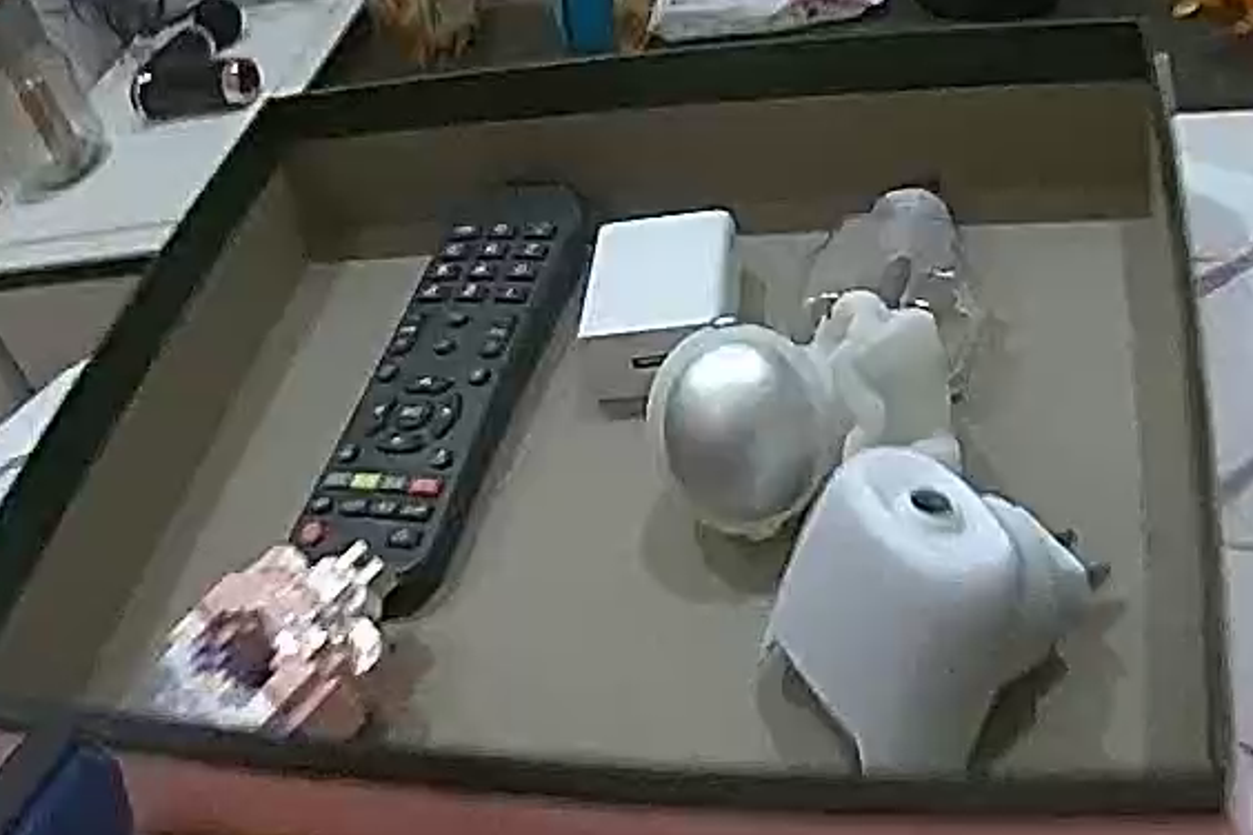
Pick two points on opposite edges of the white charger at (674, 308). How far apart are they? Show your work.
Actual size ≈ 4.2 cm
Edges: (580, 308), (736, 308)
Apparent size = 736 − 580 = 156 px
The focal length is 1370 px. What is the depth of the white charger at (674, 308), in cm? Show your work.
Distance = focal length × actual size / apparent size = 1370 × 4.2 / 156 = 36.9 cm
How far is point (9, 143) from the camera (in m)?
1.13
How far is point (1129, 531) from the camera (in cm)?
29.9
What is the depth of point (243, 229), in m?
0.41
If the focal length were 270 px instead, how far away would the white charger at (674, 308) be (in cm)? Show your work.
Distance = focal length × actual size / apparent size = 270 × 4.2 / 156 = 7.3 cm
